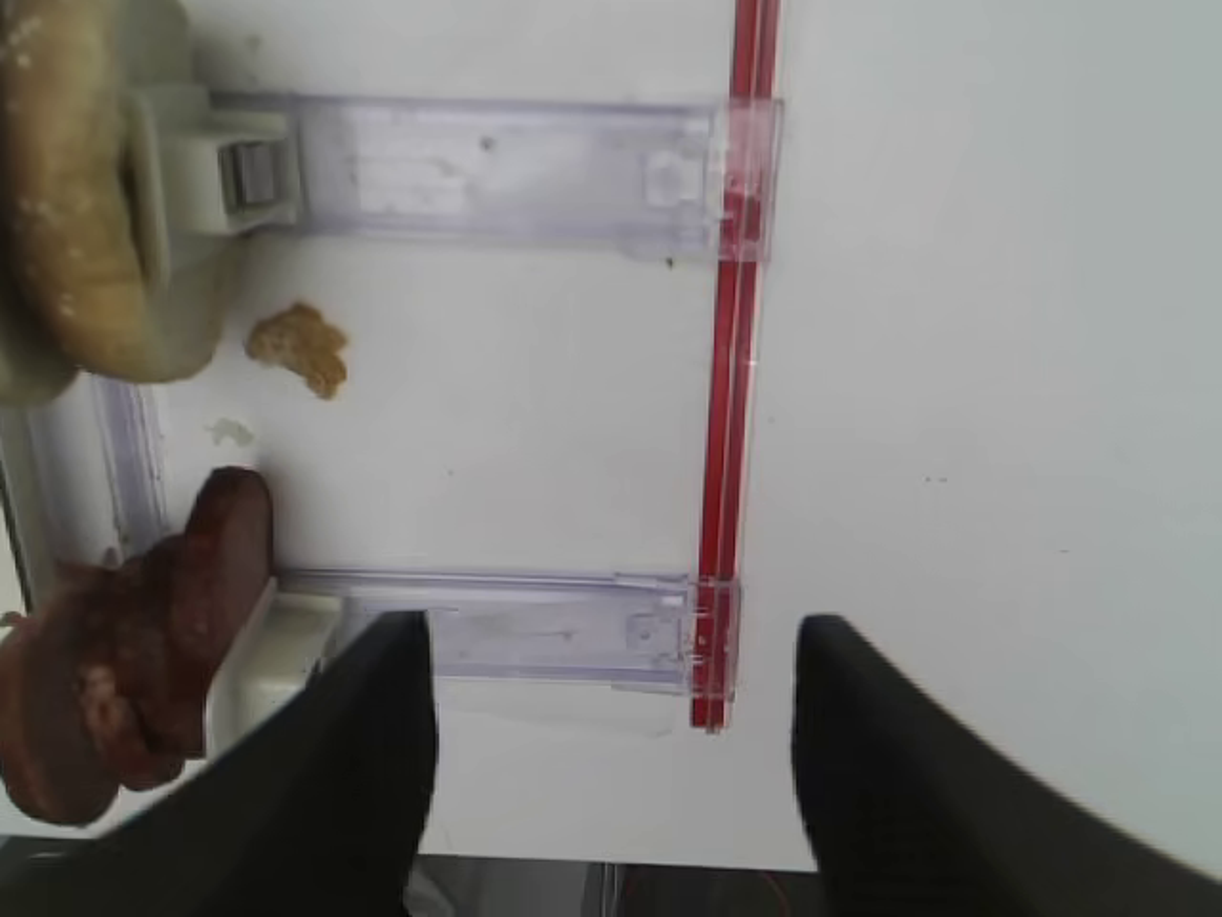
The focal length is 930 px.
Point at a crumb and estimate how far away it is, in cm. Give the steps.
Position in the image: (300, 348)
Endpoints: (260, 320), (346, 369)
Size in pixels = sqrt((346 - 260)**2 + (369 - 320)**2) = 99 px
True size ~ 2.5 cm
Distance from the camera = focal length * true size / size in pixels = 930 * 2.5 / 99 = 23.5 cm
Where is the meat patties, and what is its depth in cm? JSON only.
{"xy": [123, 640], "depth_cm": 22.2}
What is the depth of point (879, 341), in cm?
24.2
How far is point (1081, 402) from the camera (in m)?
0.246
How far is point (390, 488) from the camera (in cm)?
26.1
